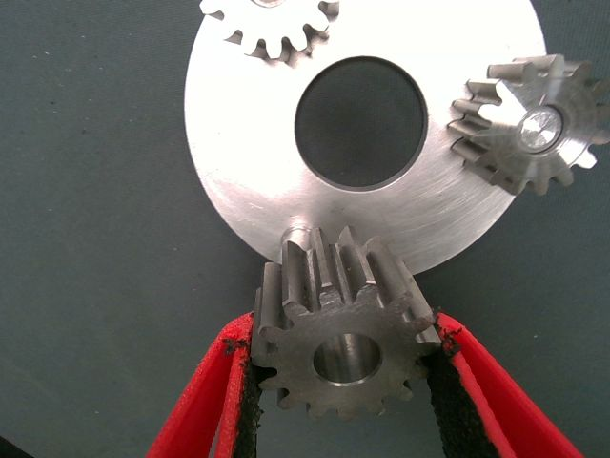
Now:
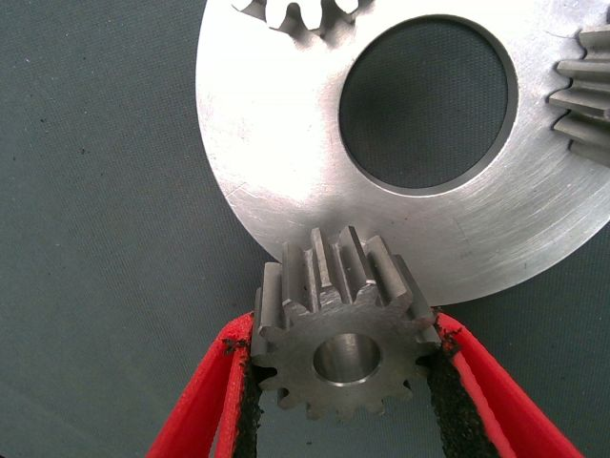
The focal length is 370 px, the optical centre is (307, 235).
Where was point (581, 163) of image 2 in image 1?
[473, 177]
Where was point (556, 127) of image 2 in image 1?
[454, 148]
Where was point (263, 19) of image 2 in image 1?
[239, 45]
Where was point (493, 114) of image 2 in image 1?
[412, 134]
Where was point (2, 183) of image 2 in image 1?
[7, 152]
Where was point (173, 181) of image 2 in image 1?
[158, 164]
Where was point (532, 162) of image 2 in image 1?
[438, 173]
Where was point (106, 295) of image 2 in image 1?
[87, 258]
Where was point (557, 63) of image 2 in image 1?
[454, 101]
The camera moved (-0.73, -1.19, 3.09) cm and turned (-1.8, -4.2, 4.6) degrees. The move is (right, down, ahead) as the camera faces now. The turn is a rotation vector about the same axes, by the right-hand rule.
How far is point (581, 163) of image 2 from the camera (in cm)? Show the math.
Same point in image 1: (473, 177)
Lens distortion: small
With the camera's turn undone = (473, 177) rotated by (1.8, 4.2, -4.6) degrees = (502, 148)
Parallax in x = 502 - 581 = -79 px
Pixels from centre = 502 - 307 = 195 px
Depth = (focal length × move right - pixels from centre × move ahead) / parallax = (370 × (-0.73) - 195 × 3.09) / (-79) = (-270.1 - 602.55) / (-79) = -872.65 / (-79) = 11.0 cm
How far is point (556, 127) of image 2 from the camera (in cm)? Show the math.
Same point in image 1: (454, 148)
Lens distortion: small
With the camera's turn undone = (454, 148) rotated by (1.8, 4.2, -4.6) degrees = (479, 119)
Parallax in x = 479 - 556 = -77 px
Pixels from centre = 479 - 307 = 172 px
Depth = (focal length × move right - pixels from centre × move ahead) / parallax = (370 × (-0.73) - 172 × 3.09) / (-77) = (-270.1 - 531.48) / (-77) = -801.58 / (-77) = 10.4 cm
